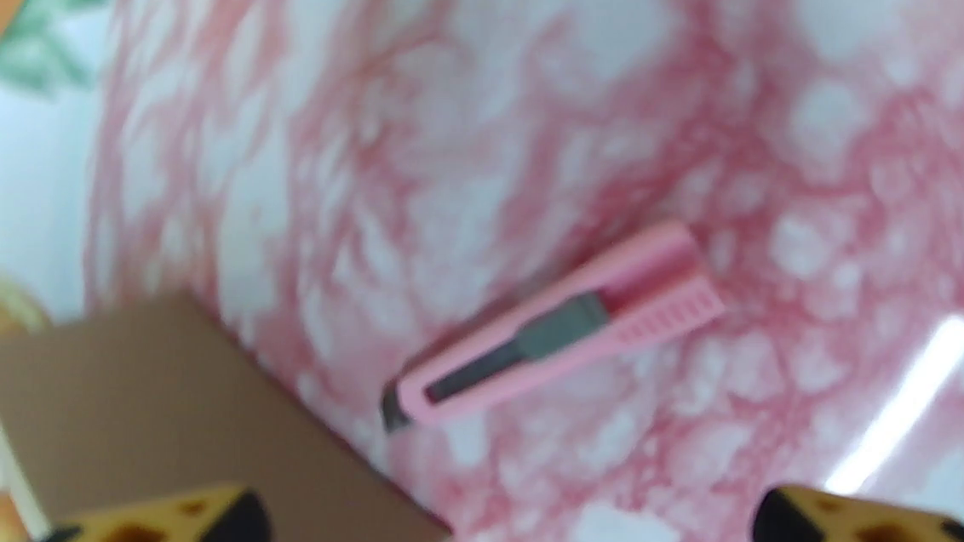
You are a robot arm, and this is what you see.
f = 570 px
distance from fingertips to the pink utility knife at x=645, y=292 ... 108mm
